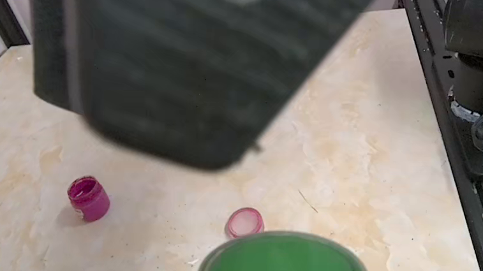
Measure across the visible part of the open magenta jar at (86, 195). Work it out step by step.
Actual size ≈ 4.6 cm
Edge pixels: (76, 178), (100, 218)
Size in pixels = sqrt((100 - 76)^2 + (218 - 178)^2) = 47 px
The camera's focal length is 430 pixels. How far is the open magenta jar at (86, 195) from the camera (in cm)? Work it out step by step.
Distance = focal length * actual size / size in pixels = 430 * 4.6 / 47 = 42.1 cm
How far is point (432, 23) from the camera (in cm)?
63.1
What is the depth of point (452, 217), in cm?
38.5
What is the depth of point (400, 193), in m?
0.413
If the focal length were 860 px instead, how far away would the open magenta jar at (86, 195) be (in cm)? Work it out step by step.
Distance = focal length * actual size / size in pixels = 860 * 4.6 / 47 = 84.2 cm
